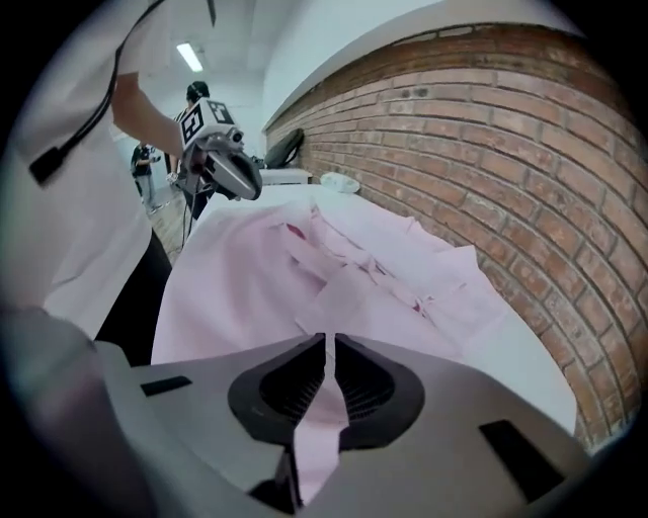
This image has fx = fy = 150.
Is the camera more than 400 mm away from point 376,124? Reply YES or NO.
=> YES
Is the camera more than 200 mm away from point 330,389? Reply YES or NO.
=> NO
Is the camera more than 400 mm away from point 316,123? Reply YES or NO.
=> YES
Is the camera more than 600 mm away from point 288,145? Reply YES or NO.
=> YES
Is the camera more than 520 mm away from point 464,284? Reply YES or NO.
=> NO
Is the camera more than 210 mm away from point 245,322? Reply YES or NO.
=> NO
